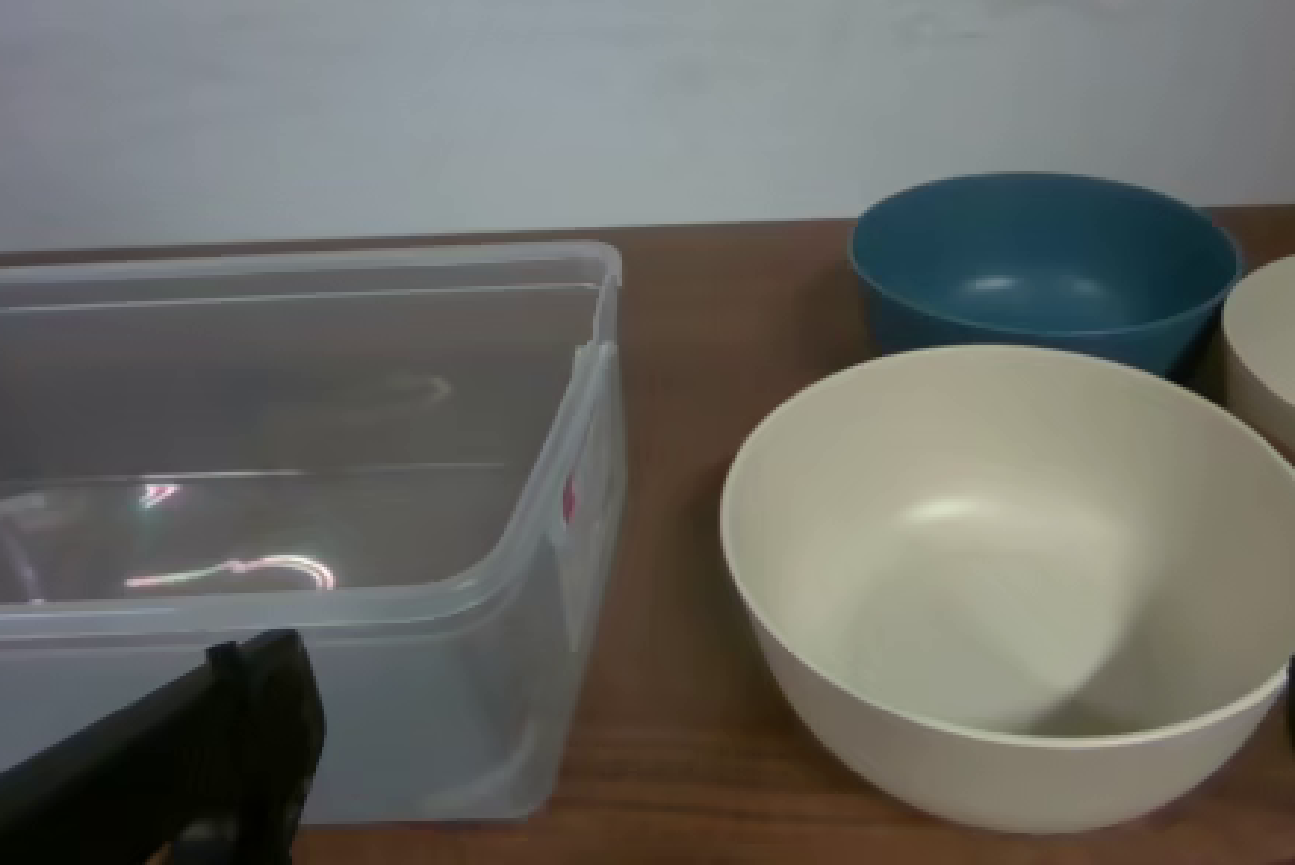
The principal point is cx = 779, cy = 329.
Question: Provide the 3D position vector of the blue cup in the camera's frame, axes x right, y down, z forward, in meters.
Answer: (0.145, -0.036, 0.504)

